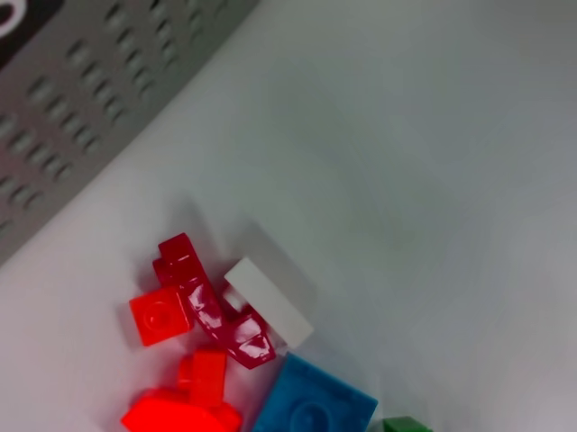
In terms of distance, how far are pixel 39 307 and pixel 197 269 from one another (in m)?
0.05

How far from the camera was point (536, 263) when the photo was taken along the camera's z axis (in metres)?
0.19

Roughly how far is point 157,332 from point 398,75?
120mm

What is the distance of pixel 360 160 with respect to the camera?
191 millimetres

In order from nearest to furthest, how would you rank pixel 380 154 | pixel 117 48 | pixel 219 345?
pixel 117 48, pixel 219 345, pixel 380 154

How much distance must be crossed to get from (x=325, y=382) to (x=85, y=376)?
0.08 m

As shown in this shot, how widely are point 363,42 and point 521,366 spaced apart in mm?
125

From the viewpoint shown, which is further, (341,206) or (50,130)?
(341,206)

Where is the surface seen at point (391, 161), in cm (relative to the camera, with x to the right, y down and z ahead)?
(3.8, -2.0, 19.2)

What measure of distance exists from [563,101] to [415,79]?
0.06 meters

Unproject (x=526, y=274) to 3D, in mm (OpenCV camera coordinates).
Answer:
(85, 19, 192)

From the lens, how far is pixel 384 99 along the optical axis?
194mm

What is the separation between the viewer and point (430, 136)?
0.19 metres

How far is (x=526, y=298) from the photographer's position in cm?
19.1

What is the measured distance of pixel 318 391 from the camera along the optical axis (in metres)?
0.17

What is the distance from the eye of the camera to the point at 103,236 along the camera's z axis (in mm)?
180

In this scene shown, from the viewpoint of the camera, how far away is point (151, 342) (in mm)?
170

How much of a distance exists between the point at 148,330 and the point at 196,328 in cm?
1.6

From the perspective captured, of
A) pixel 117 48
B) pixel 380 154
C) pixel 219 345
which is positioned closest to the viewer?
pixel 117 48

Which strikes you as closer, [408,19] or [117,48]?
[117,48]

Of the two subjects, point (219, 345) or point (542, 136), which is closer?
point (219, 345)

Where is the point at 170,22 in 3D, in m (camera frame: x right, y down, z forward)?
(-0.026, -0.046, 0.130)

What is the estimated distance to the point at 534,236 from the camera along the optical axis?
0.19m
